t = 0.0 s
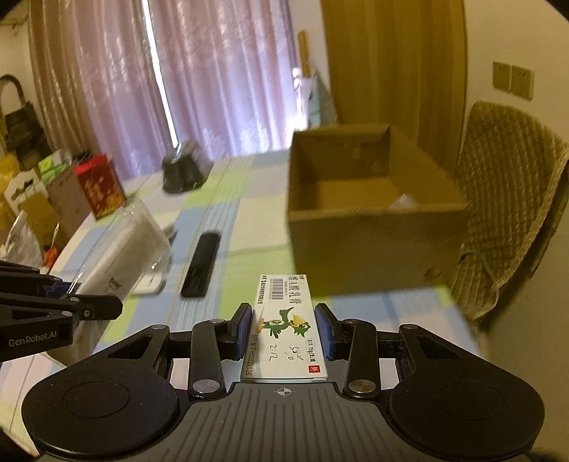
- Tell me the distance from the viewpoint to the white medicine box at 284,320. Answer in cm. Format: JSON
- {"value_cm": 12.5}
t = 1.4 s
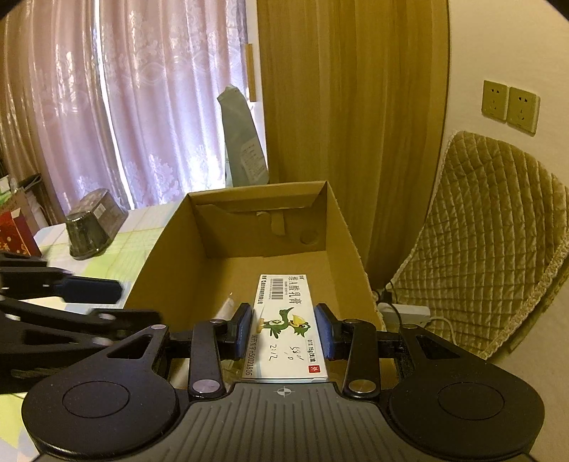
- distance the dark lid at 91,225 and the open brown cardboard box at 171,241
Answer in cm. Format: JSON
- {"value_cm": 31.6}
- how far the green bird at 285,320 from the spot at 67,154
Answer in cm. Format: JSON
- {"value_cm": 176.1}
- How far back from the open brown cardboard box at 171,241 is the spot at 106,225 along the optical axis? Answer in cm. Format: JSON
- {"value_cm": 19.1}
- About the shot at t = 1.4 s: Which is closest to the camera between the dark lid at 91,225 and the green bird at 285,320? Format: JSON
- {"value": "green bird"}
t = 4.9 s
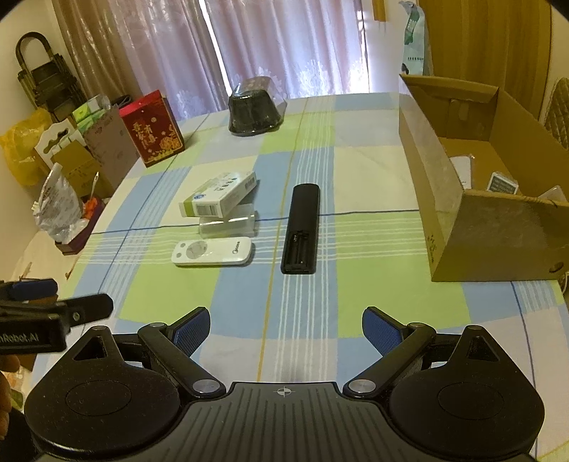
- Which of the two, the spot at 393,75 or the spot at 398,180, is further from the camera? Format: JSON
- {"value": "spot at 393,75"}
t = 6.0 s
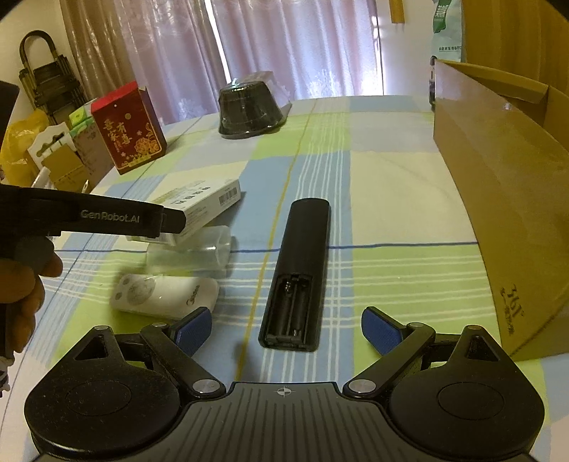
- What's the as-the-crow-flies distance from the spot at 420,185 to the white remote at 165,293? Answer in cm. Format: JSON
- {"value_cm": 27.8}
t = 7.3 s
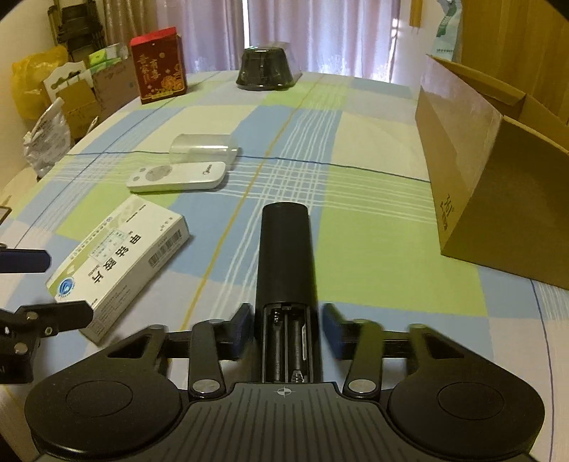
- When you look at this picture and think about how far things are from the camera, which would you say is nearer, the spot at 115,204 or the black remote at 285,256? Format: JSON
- {"value": "black remote at 285,256"}
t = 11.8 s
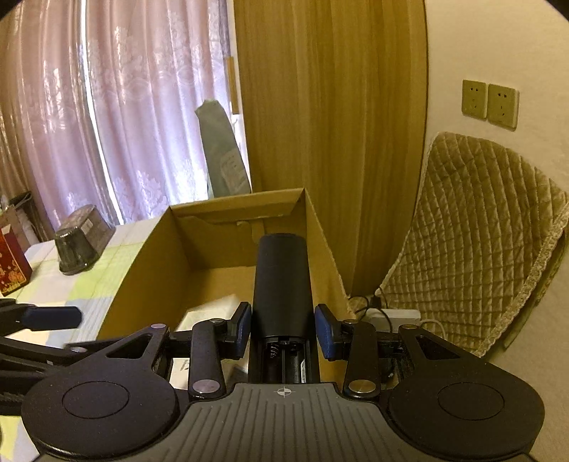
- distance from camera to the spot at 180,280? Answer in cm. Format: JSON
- {"value_cm": 38.1}
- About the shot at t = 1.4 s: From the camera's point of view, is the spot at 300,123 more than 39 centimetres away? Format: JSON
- {"value": true}
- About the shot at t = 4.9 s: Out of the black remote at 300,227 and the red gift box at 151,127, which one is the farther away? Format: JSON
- {"value": "red gift box"}
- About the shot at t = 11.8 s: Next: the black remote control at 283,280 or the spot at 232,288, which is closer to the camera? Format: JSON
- {"value": "black remote control at 283,280"}
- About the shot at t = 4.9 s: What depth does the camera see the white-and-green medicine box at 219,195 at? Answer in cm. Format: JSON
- {"value_cm": 33.8}
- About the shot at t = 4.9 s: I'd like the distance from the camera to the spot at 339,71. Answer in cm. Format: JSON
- {"value_cm": 123.1}
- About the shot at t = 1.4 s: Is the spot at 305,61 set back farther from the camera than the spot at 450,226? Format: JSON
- {"value": false}
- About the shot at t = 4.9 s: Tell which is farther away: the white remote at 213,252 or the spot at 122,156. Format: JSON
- {"value": "spot at 122,156"}
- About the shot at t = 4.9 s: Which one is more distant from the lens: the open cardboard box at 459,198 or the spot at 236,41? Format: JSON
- {"value": "spot at 236,41"}
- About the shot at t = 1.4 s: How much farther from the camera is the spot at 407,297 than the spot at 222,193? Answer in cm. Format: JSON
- {"value_cm": 36.7}
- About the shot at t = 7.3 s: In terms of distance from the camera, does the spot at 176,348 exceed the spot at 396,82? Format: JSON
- {"value": false}
